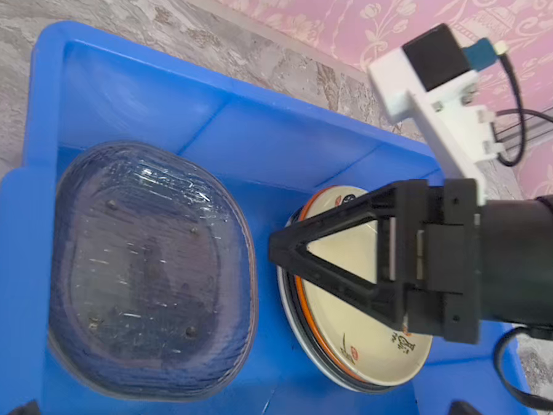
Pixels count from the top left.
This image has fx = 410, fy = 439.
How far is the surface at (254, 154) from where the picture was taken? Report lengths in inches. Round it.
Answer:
13 in
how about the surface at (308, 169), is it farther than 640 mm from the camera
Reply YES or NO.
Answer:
NO
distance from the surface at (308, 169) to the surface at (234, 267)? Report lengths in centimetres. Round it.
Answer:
11 cm
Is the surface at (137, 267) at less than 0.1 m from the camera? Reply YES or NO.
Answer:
NO
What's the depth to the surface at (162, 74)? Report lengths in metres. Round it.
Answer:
0.22 m
